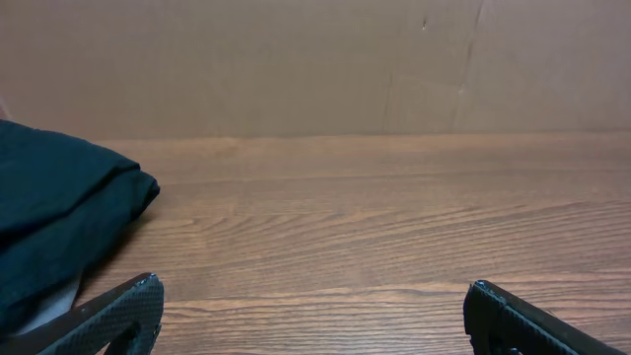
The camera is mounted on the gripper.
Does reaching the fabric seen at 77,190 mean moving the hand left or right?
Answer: Left
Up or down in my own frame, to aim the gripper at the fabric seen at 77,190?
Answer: Down
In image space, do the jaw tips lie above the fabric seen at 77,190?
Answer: No
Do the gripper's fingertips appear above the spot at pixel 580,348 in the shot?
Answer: Yes
